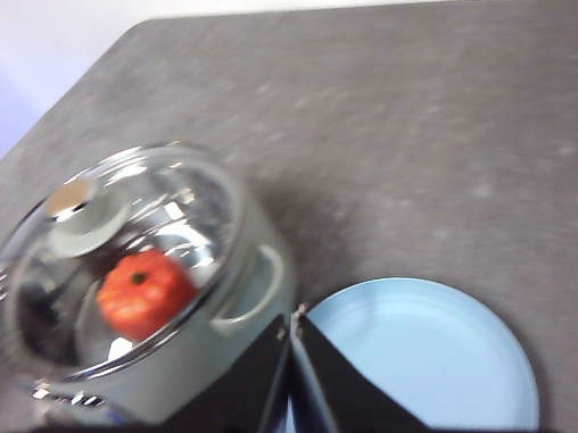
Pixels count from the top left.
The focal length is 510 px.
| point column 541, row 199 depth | 47.5 centimeters |
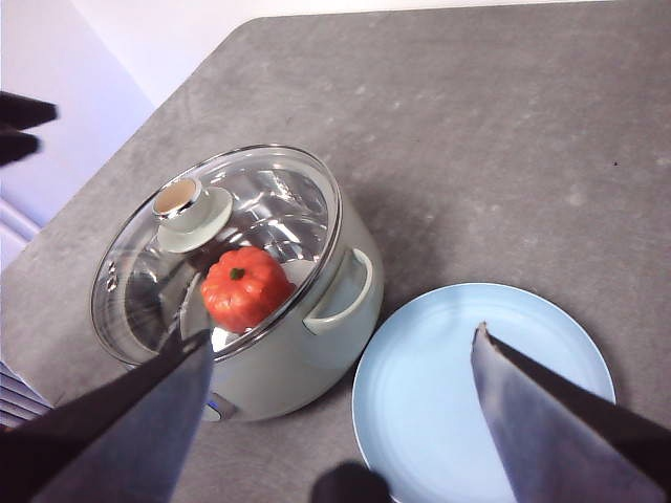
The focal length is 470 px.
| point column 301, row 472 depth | 8.7 centimeters |
